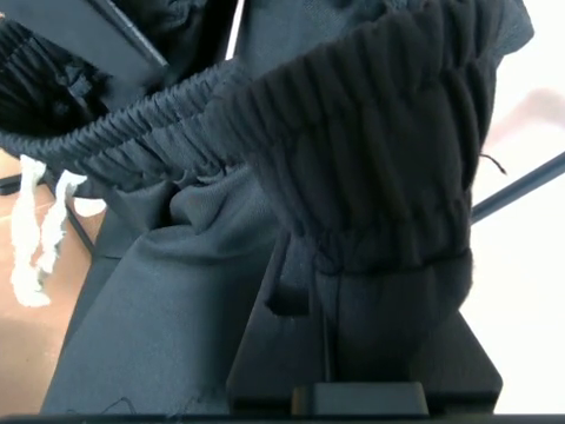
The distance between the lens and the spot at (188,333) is 14.4 cm.
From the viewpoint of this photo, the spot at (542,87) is 58.0 cm away.
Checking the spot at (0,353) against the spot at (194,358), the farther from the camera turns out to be the spot at (0,353).
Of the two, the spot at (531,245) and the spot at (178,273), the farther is the spot at (531,245).
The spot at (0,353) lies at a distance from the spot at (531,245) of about 118.3 cm.
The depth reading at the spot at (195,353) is 14.2 cm.
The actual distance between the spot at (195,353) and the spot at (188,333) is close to 0.8 cm.
